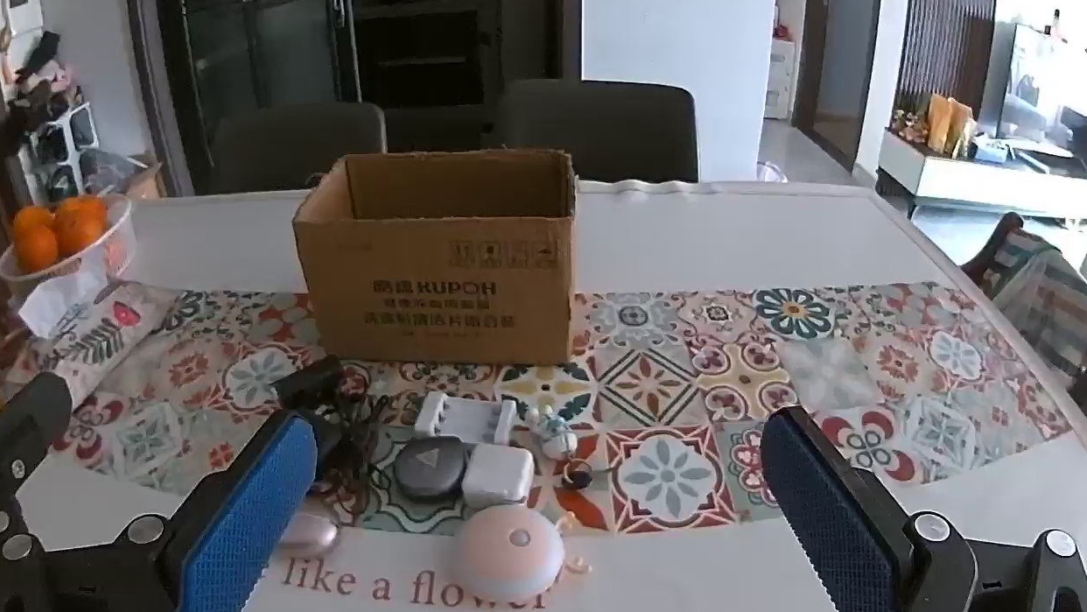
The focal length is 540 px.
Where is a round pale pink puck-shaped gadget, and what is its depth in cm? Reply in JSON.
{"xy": [510, 553], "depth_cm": 29.7}
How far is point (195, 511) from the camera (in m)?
0.069
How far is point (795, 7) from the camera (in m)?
3.255
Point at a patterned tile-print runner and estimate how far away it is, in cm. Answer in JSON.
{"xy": [666, 391], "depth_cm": 45.8}
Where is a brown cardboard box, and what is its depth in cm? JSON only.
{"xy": [432, 257], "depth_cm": 42.2}
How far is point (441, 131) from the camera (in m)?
2.874
